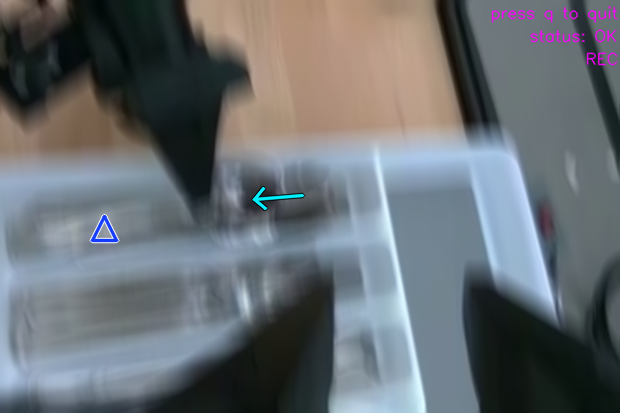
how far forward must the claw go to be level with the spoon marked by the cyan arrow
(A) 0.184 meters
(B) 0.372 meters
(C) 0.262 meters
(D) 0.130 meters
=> C
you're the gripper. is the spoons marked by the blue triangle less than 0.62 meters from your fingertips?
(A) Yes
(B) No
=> A
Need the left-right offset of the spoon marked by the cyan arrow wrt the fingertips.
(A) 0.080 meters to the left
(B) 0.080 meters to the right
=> A
